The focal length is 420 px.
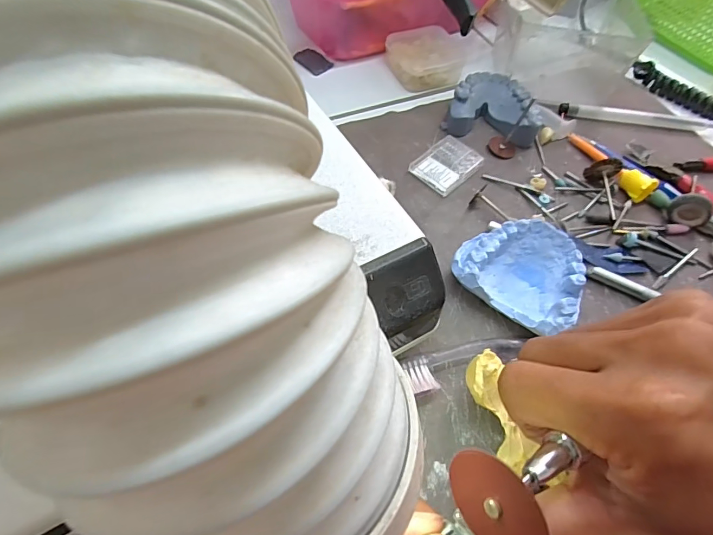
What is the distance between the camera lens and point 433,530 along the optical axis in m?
0.126

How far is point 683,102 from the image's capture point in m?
0.358

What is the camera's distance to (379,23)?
0.362 metres

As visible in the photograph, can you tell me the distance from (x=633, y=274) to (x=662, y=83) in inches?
8.04

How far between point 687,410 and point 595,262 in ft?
0.526

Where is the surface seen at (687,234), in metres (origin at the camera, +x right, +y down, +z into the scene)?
(0.224, -0.022, 0.283)

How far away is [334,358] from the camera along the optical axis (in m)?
0.056

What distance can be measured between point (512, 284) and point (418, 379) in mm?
82

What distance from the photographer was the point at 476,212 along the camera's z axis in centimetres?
28.2

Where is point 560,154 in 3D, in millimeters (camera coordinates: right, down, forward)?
(153, -84, 316)

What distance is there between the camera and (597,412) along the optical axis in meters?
0.124

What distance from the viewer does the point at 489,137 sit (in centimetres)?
31.9

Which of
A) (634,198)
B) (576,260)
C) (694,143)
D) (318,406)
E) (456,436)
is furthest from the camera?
(694,143)

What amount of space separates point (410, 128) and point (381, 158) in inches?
1.63

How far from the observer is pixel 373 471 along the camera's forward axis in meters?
0.077

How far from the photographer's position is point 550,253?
241 millimetres

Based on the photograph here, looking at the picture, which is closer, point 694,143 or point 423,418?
point 423,418

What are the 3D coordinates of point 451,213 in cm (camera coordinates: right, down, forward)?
(6.3, -3.5, 28.1)

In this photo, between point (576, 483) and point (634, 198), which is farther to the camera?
point (634, 198)

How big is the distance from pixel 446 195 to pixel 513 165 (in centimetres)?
6.1

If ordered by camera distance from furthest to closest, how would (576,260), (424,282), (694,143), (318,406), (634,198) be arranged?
1. (694,143)
2. (634,198)
3. (576,260)
4. (424,282)
5. (318,406)

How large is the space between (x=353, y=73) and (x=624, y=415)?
1.081ft

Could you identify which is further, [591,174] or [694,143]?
[694,143]
